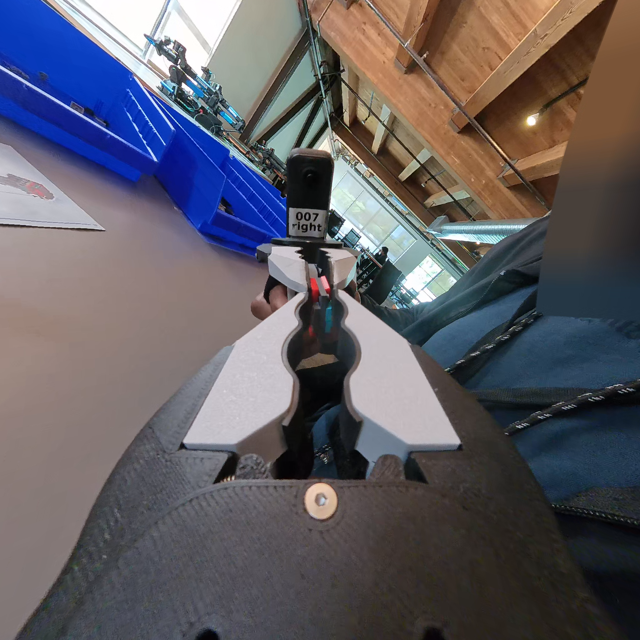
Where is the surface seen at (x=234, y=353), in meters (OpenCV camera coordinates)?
(-0.029, 0.012, 0.091)

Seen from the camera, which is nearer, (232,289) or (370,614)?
(370,614)

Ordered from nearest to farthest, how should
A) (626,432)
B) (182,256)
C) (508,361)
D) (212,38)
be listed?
1. (626,432)
2. (508,361)
3. (182,256)
4. (212,38)

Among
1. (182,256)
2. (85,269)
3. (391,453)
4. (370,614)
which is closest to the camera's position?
(370,614)

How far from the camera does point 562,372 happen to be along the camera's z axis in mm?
172

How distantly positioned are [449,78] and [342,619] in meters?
5.523

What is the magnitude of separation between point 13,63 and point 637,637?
34.48 inches

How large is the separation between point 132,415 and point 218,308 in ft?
0.573

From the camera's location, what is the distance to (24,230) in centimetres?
21.8

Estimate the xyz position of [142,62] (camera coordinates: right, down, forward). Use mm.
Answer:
(-1803, -2623, 2732)

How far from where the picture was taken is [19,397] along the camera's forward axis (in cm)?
14.1

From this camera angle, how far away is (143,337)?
0.223 m

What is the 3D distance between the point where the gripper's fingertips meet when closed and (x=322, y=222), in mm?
162

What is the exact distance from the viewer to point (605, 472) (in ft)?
0.429

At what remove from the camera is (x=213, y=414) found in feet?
0.233

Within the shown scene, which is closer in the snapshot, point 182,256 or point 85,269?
point 85,269

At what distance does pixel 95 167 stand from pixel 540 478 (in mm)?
572

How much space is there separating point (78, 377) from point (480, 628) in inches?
8.50

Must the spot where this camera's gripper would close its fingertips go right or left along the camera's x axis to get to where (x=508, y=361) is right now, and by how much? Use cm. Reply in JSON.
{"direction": "right", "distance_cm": 14.1}

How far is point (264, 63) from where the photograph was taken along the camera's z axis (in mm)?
4329

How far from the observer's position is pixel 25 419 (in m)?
0.136

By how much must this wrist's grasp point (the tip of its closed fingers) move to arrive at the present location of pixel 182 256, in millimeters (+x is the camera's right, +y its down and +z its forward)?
(-186, -69, 209)

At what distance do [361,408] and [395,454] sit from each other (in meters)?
0.014

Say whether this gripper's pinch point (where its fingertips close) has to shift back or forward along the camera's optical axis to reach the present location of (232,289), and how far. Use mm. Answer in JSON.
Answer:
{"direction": "forward", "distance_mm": 240}

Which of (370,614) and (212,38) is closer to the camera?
(370,614)

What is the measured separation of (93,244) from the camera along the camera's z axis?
0.857ft

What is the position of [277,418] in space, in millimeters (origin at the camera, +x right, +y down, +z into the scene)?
(-11, 26, 70)
